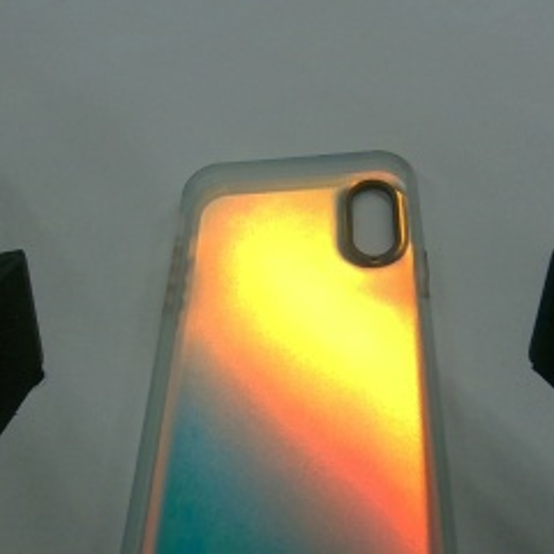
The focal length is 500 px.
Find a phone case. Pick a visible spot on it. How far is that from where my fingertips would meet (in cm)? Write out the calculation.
Where the fingertips would meet: at (287, 315), depth ≈ 11.2 cm
Phone case: at (292, 455), depth ≈ 12.6 cm
Forward = object depth − fingertip depth = 12.6 − 11.2 = 1.4 cm
Right of the fingertips ≈ 0.2 cm
Down from the fingertips ≈ 3.6 cm
Total distance = √(forward² + right² + down²) = √(1.4² + 0.2² + 3.6²) = 3.9 cm
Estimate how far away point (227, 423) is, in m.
0.133
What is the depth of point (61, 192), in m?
0.189
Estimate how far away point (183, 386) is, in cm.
14.0
